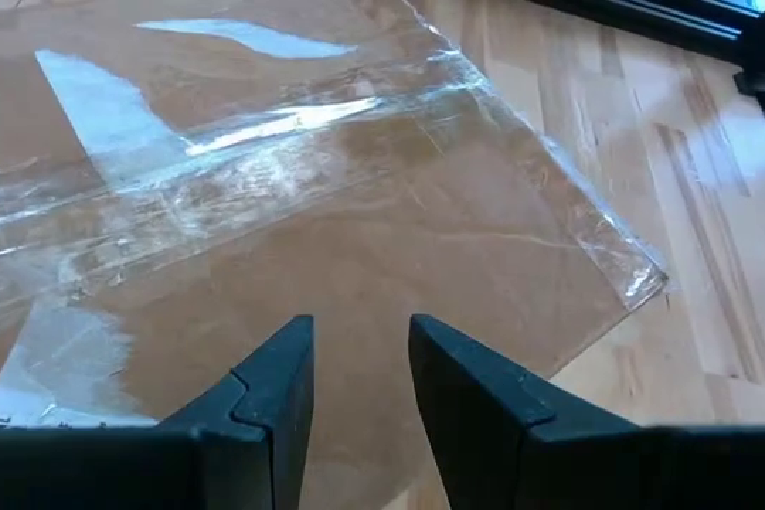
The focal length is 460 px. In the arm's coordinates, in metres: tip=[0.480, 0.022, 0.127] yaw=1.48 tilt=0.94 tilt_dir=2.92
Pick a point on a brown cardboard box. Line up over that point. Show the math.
Brown cardboard box: at (210, 167)
Going straight down, the gripper lands at: (302, 443)
Offset right in the image ≈ -0.061 m
Offset up in the image ≈ 0.149 m
Image right, in the arm's axes = (cos(yaw), sin(yaw)) = (cos(1.48), sin(1.48)) = (0.091, 0.996)
Image up, in the arm's axes = (-sin(yaw), cos(yaw)) = (-0.996, 0.091)
Move = offset right · image right + offset up · image up = -0.061 · (0.091, 0.996) + 0.149 · (-0.996, 0.091) = (-0.154, -0.047) m
Goal = tip + move = (0.480, 0.022) + (-0.154, -0.047) = (0.326, -0.025) m
Distance to move = √((-0.154)² + (-0.047)²) = 0.161 m
Already lined up (within 0.02 m)? 0.161 ≥ 0.02, so no
